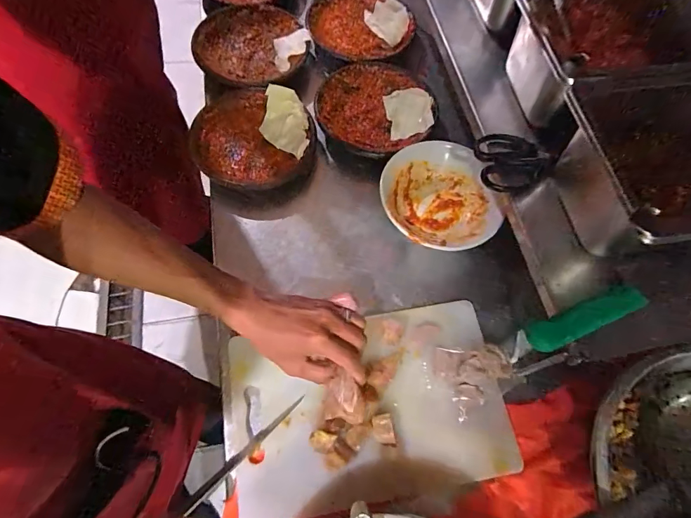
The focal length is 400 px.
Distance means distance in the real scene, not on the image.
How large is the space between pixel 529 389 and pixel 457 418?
101 millimetres

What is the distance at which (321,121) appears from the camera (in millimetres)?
589

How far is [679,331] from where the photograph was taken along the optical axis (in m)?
0.411

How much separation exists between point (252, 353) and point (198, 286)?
11.7 cm

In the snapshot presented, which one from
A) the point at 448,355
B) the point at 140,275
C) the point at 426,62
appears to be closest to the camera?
the point at 140,275

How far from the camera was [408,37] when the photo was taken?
668 mm

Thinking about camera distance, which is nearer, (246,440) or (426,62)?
(246,440)

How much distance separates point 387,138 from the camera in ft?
1.957

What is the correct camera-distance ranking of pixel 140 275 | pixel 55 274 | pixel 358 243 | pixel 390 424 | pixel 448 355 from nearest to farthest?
pixel 140 275, pixel 390 424, pixel 448 355, pixel 358 243, pixel 55 274

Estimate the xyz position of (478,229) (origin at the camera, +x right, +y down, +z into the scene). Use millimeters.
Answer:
(171, -37, 514)

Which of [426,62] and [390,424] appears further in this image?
[426,62]

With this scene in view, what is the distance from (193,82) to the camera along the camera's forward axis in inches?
36.72

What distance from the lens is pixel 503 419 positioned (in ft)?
1.385

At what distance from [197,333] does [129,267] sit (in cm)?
105.0

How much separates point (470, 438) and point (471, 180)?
32.6cm

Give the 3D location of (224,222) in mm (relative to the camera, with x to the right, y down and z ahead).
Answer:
(-163, -50, 540)

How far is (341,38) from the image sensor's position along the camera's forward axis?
27.05 inches

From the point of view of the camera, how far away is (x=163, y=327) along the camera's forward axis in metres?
1.325

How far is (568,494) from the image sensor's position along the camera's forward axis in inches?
16.34

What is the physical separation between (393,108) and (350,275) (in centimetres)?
28.0

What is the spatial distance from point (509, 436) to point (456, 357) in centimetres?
9.3

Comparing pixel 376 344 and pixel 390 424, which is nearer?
pixel 390 424

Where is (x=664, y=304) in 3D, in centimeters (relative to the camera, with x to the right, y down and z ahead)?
(33.1, 4.8, 41.6)
